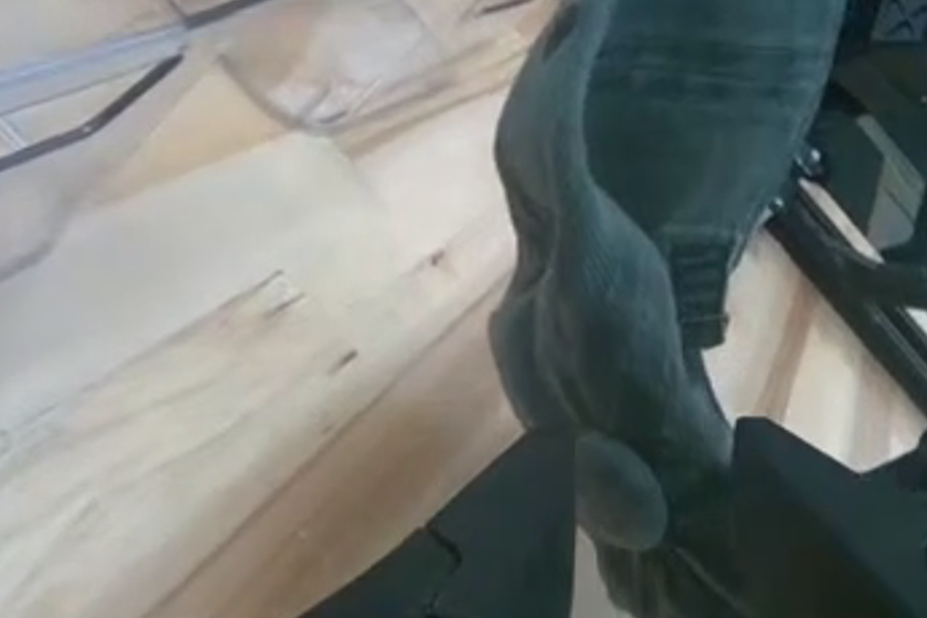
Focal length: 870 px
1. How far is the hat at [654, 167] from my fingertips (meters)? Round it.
Roughly 0.07 metres.
